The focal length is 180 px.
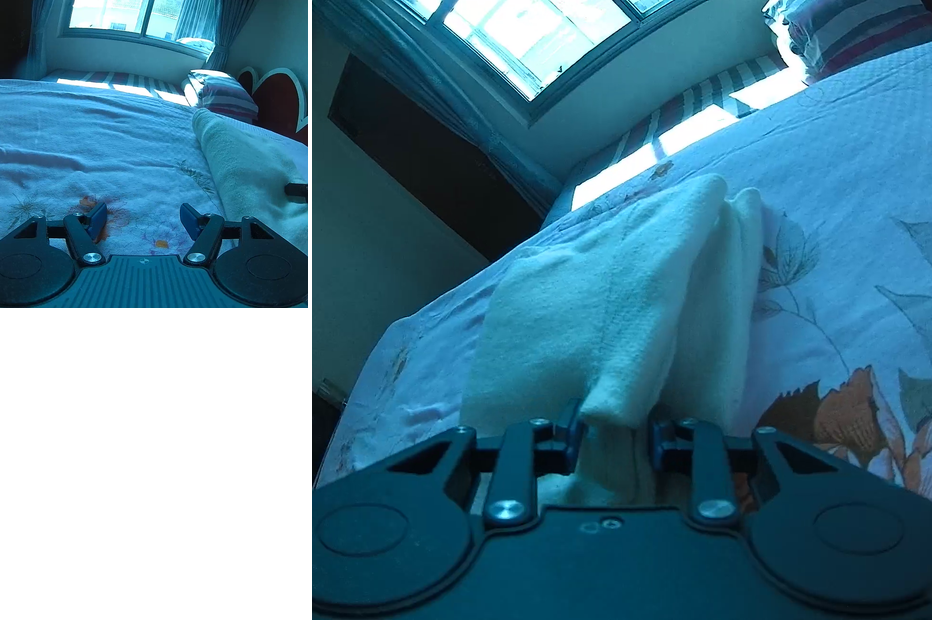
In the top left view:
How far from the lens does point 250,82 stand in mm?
1520

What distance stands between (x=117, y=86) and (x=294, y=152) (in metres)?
1.291

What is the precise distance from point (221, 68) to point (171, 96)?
2.477 ft

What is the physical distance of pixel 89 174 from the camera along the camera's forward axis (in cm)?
17.8

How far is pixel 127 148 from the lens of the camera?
23.0cm

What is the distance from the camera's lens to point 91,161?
0.194 m

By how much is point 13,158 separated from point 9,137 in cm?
5.3

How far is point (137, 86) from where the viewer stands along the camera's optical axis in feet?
4.699

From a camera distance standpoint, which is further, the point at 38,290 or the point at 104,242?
the point at 104,242

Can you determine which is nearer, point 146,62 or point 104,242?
point 104,242

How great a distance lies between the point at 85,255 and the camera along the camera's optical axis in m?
0.060

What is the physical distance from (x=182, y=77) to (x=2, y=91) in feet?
5.823

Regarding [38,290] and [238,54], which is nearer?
[38,290]

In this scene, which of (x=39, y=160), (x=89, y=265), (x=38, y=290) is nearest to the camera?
(x=38, y=290)

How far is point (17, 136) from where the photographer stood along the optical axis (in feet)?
0.628

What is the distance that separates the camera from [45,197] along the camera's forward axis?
140mm

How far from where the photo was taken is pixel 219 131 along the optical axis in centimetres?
23.3

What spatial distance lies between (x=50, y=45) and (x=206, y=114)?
1.946 m

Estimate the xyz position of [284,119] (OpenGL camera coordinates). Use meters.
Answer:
(1.010, 0.280, -1.072)

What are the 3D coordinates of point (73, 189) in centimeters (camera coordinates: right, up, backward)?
(-7.8, -3.4, -15.7)

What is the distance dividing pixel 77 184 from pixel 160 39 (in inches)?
75.02

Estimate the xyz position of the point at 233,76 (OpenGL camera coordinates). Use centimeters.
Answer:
(91.1, 89.4, -173.4)

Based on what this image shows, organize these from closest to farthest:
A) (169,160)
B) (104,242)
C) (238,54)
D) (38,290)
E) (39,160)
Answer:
(38,290) < (104,242) < (39,160) < (169,160) < (238,54)
